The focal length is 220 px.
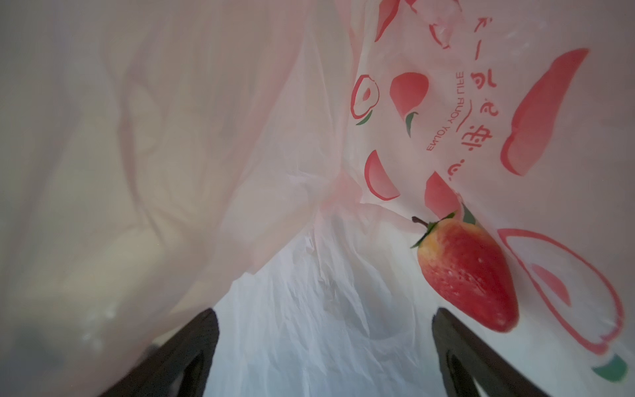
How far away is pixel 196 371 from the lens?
81 millimetres

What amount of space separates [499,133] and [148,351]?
31.4 cm

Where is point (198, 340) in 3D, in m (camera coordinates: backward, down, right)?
(-0.080, 0.050, -0.046)

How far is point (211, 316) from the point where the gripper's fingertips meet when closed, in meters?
0.045

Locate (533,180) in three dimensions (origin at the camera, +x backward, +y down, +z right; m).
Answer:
(-0.138, -0.007, 0.130)

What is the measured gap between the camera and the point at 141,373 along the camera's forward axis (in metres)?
0.060

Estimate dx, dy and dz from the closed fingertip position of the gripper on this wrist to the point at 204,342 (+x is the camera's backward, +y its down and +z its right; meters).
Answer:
(0.010, 0.003, -0.045)

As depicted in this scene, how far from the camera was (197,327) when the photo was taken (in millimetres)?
80

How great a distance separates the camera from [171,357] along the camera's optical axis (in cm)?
6.7

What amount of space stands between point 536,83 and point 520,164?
0.148 feet

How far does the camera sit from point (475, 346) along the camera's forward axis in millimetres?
71

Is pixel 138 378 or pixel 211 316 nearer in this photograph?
pixel 138 378

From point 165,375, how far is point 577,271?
190 mm

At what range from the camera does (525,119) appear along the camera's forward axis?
137mm

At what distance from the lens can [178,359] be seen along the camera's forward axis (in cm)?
7.0

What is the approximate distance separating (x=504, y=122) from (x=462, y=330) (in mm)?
135

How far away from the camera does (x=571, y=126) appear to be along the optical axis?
0.391ft

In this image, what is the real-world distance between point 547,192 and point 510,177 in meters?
0.021

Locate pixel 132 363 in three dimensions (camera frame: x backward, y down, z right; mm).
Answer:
(-168, 121, -146)

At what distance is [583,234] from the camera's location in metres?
0.118

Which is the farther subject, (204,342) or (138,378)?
(204,342)
